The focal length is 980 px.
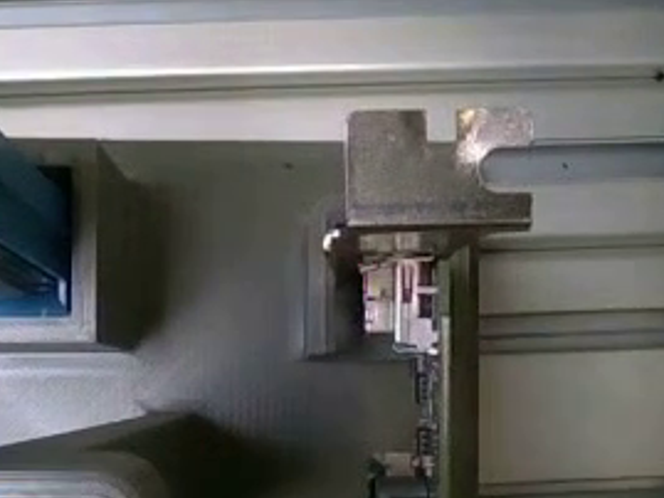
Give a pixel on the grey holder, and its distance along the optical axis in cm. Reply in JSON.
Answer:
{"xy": [220, 380], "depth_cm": 21.5}

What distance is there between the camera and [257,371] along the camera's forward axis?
0.708ft

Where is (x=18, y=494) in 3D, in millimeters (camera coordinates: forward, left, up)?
(75, 25, -20)

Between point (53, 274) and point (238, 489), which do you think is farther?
point (238, 489)

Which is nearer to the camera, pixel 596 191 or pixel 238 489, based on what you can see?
pixel 238 489

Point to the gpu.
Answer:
(448, 427)

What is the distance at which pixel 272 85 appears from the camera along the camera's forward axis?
23.2cm

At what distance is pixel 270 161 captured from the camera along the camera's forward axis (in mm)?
225

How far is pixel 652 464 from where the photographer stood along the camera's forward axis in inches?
8.79

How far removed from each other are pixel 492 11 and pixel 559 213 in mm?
50

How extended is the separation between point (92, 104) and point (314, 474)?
9.9 cm

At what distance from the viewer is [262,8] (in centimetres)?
23.5

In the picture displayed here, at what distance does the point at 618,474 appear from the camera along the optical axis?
0.223 metres

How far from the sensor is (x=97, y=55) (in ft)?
0.761

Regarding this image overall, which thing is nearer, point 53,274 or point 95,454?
point 95,454

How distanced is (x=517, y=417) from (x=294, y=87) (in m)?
0.092

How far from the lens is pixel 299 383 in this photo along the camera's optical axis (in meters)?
0.216

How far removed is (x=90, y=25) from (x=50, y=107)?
21mm

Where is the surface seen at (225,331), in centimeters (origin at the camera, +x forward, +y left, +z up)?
(21.7, 2.4, -1.9)
